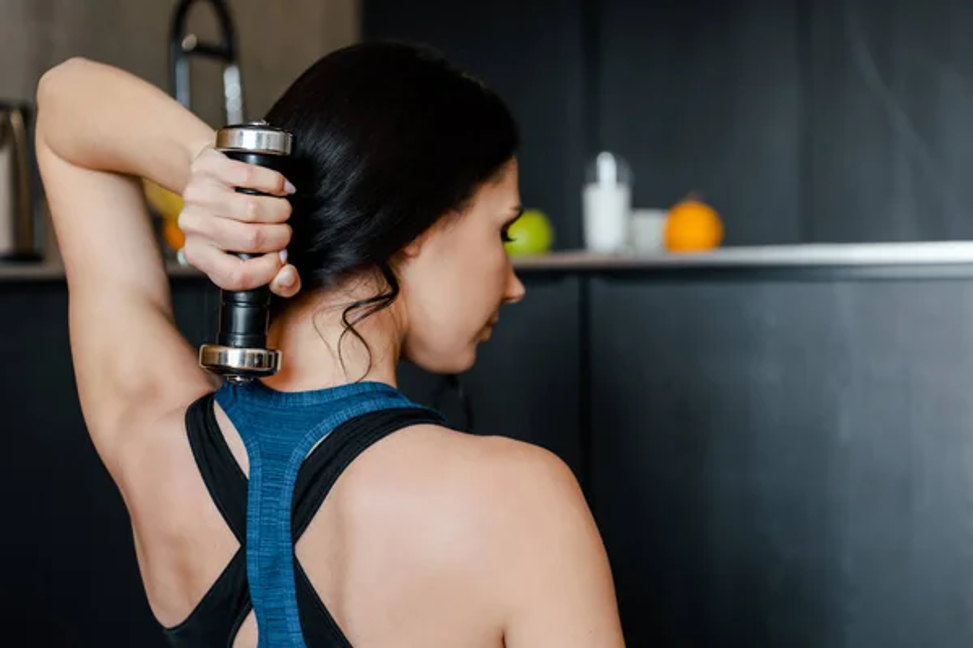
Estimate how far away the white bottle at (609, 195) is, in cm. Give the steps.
Endpoints: (606, 150), (606, 252)
Actual size ≈ 20.3 cm
Apparent size = 252 − 150 = 102 px
Focal length ≈ 1170 px
Distance = focal length × actual size / apparent size = 1170 × 20.3 / 102 = 232.9 cm
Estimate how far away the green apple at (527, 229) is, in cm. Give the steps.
Endpoints: (529, 208), (529, 255)
Actual size ≈ 9.3 cm
Apparent size = 255 − 208 = 47 px
Distance = focal length × actual size / apparent size = 1170 × 9.3 / 47 = 231.5 cm
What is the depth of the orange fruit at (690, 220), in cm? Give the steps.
Endpoints: (664, 229), (724, 229)
Actual size ≈ 11.6 cm
Apparent size = 724 − 664 = 60 px
Distance = focal length × actual size / apparent size = 1170 × 11.6 / 60 = 226.2 cm
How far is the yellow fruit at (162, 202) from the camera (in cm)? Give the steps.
Endpoints: (143, 185), (183, 206)
Actual size ≈ 8.6 cm
Apparent size = √((183 − 143)² + (206 − 185)²) = 45 px
Distance = focal length × actual size / apparent size = 1170 × 8.6 / 45 = 223.6 cm
